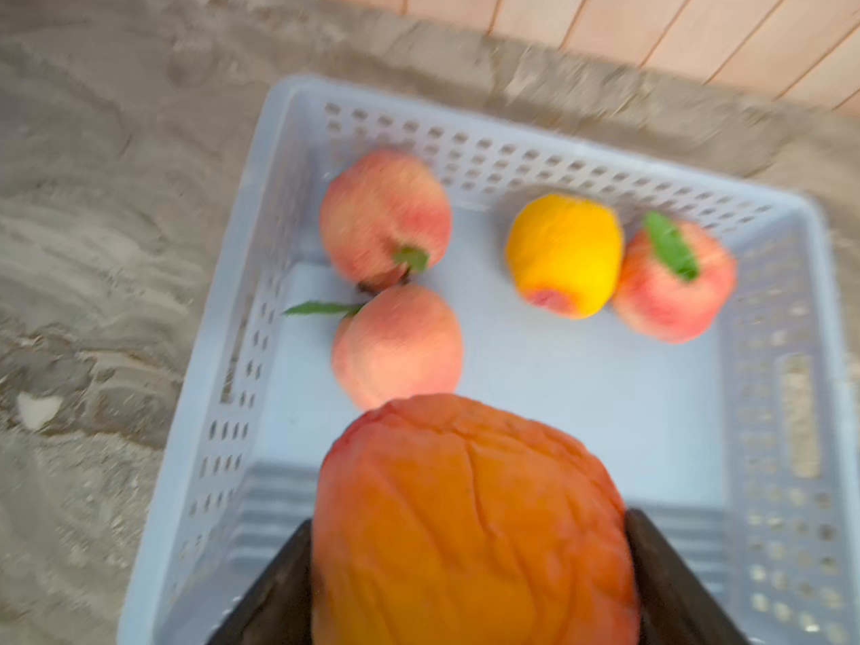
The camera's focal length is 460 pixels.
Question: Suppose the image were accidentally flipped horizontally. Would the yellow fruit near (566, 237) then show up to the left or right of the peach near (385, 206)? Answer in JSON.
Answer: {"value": "left"}

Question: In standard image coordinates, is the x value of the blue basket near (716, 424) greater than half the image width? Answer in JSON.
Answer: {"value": "yes"}

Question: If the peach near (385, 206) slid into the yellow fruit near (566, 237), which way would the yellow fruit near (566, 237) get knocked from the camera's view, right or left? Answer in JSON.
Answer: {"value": "right"}

